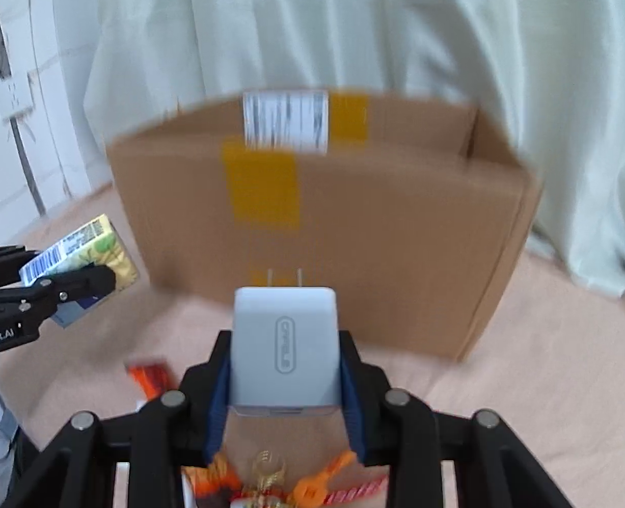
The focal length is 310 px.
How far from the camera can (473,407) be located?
0.19 meters

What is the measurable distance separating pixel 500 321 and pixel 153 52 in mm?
534

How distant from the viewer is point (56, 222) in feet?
1.40

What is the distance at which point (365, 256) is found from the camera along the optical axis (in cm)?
18.5

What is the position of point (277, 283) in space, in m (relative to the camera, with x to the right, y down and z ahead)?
(-0.026, 0.022, 0.228)

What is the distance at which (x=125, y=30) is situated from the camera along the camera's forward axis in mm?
288

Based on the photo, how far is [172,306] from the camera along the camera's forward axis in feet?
0.92

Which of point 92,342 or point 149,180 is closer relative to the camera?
point 149,180

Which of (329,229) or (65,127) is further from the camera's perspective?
(65,127)

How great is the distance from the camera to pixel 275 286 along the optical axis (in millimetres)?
231

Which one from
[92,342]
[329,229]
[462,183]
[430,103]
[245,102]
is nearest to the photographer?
[462,183]

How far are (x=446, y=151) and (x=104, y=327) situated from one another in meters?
0.43

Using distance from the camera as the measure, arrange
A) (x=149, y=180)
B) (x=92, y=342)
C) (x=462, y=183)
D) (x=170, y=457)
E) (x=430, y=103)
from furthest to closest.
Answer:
(x=430, y=103) → (x=92, y=342) → (x=149, y=180) → (x=462, y=183) → (x=170, y=457)

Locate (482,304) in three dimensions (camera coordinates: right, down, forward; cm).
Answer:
(10.8, 3.1, 17.6)

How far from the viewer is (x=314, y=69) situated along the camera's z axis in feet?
1.17

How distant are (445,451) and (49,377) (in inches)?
12.49

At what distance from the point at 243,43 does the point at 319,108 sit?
137 millimetres

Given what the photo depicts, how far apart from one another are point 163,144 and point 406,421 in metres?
0.21

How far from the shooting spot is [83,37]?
35.5 centimetres

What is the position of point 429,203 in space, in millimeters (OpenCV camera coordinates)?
(60, -25, 150)

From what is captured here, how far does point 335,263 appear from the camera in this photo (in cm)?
19.6

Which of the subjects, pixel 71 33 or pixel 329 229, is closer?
pixel 329 229

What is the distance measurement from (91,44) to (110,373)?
0.58m
